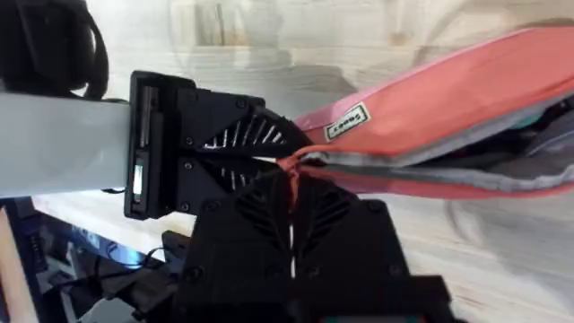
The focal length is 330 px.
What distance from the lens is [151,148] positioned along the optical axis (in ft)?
0.705

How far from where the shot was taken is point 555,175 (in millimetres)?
209

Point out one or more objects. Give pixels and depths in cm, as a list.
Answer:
- dark interior visible [502, 147]: 25.2 cm

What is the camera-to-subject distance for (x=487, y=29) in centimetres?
26.2

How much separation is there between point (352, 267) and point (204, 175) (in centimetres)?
14.2

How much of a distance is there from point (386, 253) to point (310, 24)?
272 mm

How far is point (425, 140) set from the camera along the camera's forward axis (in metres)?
0.216

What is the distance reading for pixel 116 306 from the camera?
1.219ft

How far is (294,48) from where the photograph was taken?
346 millimetres

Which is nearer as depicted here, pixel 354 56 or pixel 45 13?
pixel 45 13

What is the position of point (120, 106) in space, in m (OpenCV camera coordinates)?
(-0.110, -0.033, 0.213)

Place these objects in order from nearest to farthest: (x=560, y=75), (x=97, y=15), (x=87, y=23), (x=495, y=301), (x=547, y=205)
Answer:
1. (x=560, y=75)
2. (x=87, y=23)
3. (x=547, y=205)
4. (x=495, y=301)
5. (x=97, y=15)

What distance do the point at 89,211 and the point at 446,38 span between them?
67.9 centimetres

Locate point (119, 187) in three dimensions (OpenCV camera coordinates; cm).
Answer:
(-11.5, 2.0, 22.0)

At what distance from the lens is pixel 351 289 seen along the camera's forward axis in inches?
3.79

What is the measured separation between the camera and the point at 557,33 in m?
0.210

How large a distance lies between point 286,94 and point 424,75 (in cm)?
16.5

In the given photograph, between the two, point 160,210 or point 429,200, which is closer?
point 160,210
